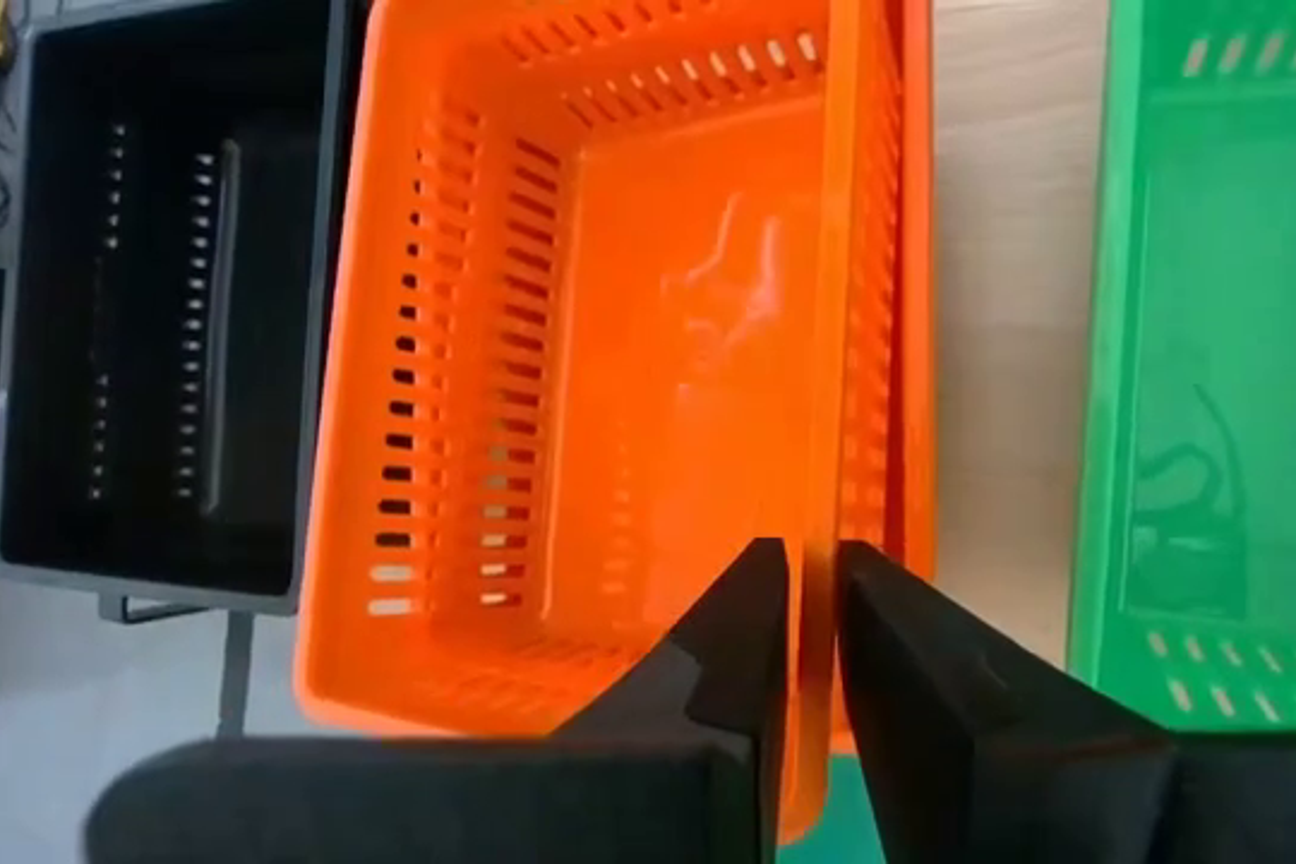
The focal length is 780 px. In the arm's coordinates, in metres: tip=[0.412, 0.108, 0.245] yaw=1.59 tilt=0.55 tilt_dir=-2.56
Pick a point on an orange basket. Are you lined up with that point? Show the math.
Orange basket: at (615, 334)
Where the gripper would land: (912, 547)
Gap right in the image: about -0.066 m
Gap up in the image: about 0.053 m
Image right, in the arm's axes = (cos(yaw), sin(yaw)) = (cos(1.59), sin(1.59)) = (-0.019, 1.000)
Image up, in the arm's axes = (-sin(yaw), cos(yaw)) = (-1.000, -0.019)
Move = gap right * image right + gap up * image up = -0.066 * (-0.019, 1.000) + 0.053 * (-1.000, -0.019) = (-0.052, -0.067) m
Goal = tip + move = (0.412, 0.108) + (-0.052, -0.067) = (0.360, 0.041) m
Distance to move = sqrt((-0.052)^2 + (-0.067)^2) = 0.085 m
Lined up (within 0.02 m)? 0.085 >= 0.02, so no
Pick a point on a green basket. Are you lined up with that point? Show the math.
Green basket: at (1292, 596)
Where the gripper would land: (912, 547)
Gap right in the image: about 0.086 m
Gap up in the image: about -0.011 m
Image right, in the arm's axes = (cos(yaw), sin(yaw)) = (cos(1.59), sin(1.59)) = (-0.019, 1.000)
Image up, in the arm's axes = (-sin(yaw), cos(yaw)) = (-1.000, -0.019)
Move = gap right * image right + gap up * image up = 0.086 * (-0.019, 1.000) + (-0.011) * (-1.000, -0.019) = (0.009, 0.086) m
Goal = tip + move = (0.412, 0.108) + (0.009, 0.086) = (0.421, 0.194) m
Distance to move = sqrt(0.009^2 + 0.086^2) = 0.086 m
Lined up (within 0.02 m)? 0.086 >= 0.02, so no
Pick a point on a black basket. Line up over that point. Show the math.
Black basket: at (188, 94)
Where the gripper would land: (912, 547)
Gap right in the image: about -0.222 m
Gap up in the image: about 0.145 m
Image right, in the arm's axes = (cos(yaw), sin(yaw)) = (cos(1.59), sin(1.59)) = (-0.019, 1.000)
Image up, in the arm's axes = (-sin(yaw), cos(yaw)) = (-1.000, -0.019)
Move = gap right * image right + gap up * image up = -0.222 * (-0.019, 1.000) + 0.145 * (-1.000, -0.019) = (-0.141, -0.225) m
Goal = tip + move = (0.412, 0.108) + (-0.141, -0.225) = (0.271, -0.117) m
Distance to move = sqrt((-0.141)^2 + (-0.225)^2) = 0.266 m
Lined up to begin with (within 0.02 m)? 0.266 >= 0.02, so no
